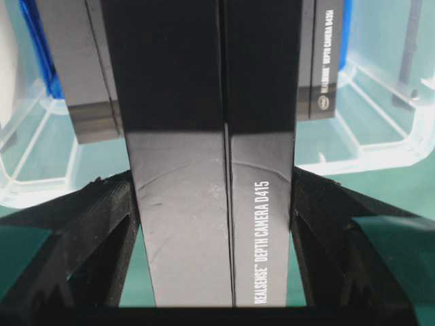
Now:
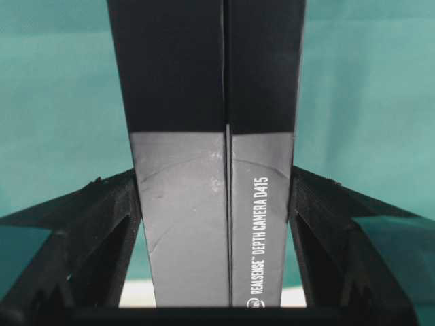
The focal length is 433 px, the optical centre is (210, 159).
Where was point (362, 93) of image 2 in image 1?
hidden
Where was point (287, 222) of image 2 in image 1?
moved
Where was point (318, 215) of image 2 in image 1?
on the gripper
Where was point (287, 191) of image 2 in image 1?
moved
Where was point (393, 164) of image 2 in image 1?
hidden
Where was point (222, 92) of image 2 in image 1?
moved
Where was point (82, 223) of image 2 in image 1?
on the gripper
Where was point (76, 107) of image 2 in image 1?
hidden
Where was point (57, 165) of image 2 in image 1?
hidden
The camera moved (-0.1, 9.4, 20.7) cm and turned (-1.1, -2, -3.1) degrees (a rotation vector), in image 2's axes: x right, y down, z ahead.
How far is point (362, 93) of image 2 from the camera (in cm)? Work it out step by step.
Match in image 1: hidden, so can't triangulate
Depth by eye ≈ 32.0 cm
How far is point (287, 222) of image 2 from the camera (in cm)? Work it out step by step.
Match in image 1: it moved, so can't triangulate
Depth by eye ≈ 15.5 cm
